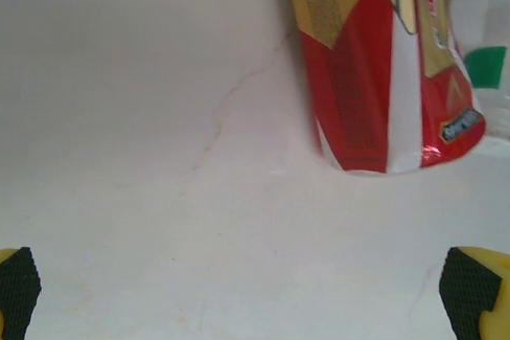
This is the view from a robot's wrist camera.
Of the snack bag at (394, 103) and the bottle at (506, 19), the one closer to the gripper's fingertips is the snack bag.
